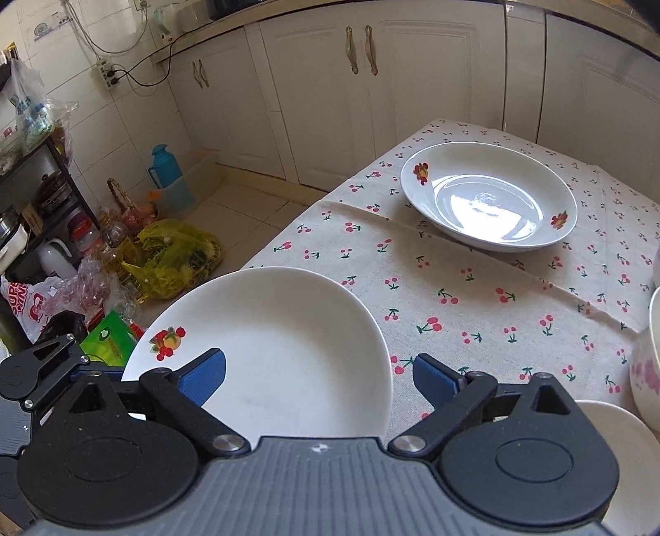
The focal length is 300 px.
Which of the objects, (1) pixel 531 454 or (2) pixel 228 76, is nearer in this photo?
(1) pixel 531 454

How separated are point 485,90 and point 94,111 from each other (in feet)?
5.408

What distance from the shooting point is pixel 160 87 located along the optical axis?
1.247 meters

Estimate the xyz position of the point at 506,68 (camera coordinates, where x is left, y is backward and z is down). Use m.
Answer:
(-0.393, -0.440, -0.451)

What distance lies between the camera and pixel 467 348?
0.186 metres

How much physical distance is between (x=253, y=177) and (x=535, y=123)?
122.6 centimetres

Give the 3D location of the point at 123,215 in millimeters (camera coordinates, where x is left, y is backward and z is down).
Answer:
(920, -1211, -314)

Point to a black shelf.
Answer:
(77, 184)

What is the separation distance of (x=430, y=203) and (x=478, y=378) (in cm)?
23.2

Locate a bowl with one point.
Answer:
(650, 363)

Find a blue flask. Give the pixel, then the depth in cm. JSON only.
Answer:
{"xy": [165, 173], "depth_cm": 134.0}

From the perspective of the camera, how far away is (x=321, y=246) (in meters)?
0.278

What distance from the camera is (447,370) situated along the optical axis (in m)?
0.107

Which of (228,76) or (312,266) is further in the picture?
(228,76)

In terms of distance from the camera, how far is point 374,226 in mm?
282

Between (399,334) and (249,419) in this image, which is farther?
(399,334)

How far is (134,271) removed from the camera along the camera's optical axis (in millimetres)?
960

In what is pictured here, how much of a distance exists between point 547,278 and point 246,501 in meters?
0.262

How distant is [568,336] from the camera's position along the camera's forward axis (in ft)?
0.548

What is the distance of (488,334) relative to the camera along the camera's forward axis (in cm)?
18.8
